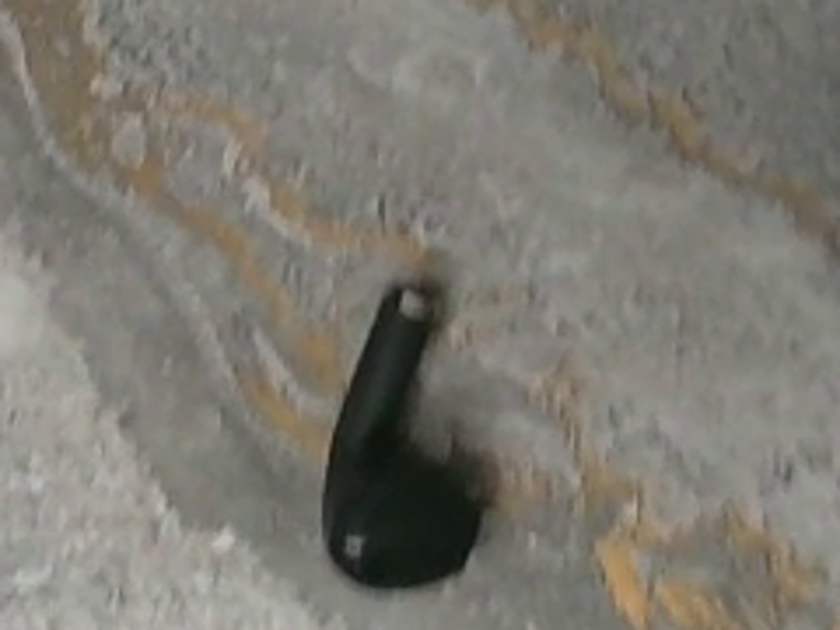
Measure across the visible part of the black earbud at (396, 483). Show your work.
Physical size ≈ 2.7 cm
Edge pixels: (367, 333), (416, 584)
Size in the image = sqrt((416 - 367)^2 + (584 - 333)^2) = 256 px
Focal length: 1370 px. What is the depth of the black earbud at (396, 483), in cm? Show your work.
Depth = focal length * physical size / size in the image = 1370 * 2.7 / 256 = 14.4 cm
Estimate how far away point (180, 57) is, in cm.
15.5
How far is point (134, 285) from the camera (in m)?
0.163
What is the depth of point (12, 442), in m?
0.175
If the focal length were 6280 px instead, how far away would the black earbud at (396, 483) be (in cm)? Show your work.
Depth = focal length * physical size / size in the image = 6280 * 2.7 / 256 = 66.2 cm
